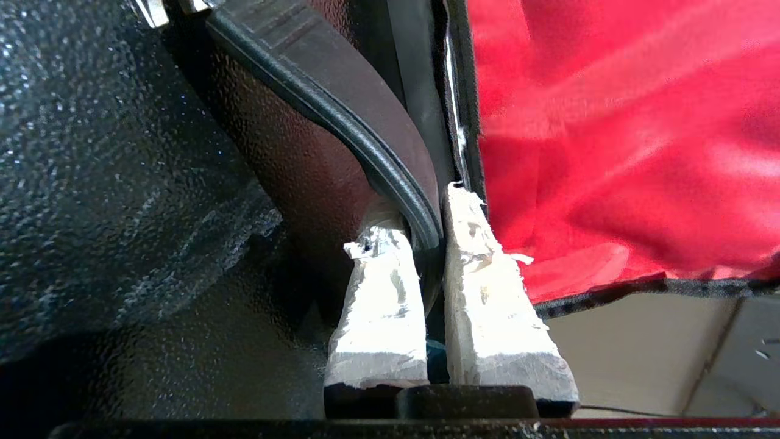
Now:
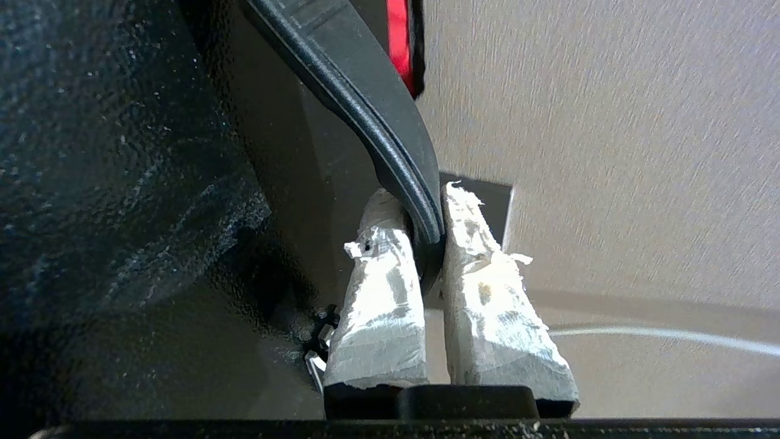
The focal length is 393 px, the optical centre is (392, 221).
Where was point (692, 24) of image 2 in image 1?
out of view
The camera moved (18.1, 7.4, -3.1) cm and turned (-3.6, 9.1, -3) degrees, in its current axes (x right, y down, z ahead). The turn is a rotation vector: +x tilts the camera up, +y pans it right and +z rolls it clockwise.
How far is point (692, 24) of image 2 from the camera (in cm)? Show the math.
In image 1: out of view, so can't triangulate
Depth by eye ≈ 20.5 cm
